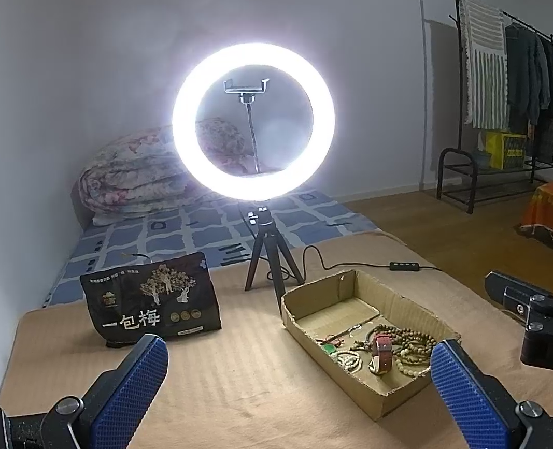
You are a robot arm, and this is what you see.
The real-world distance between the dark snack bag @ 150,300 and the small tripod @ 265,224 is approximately twenty-five centimetres.
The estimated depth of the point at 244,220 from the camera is one hundred nine centimetres.
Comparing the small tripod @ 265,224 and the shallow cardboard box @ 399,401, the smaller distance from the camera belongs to the shallow cardboard box.
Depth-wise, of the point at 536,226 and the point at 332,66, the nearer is the point at 536,226.
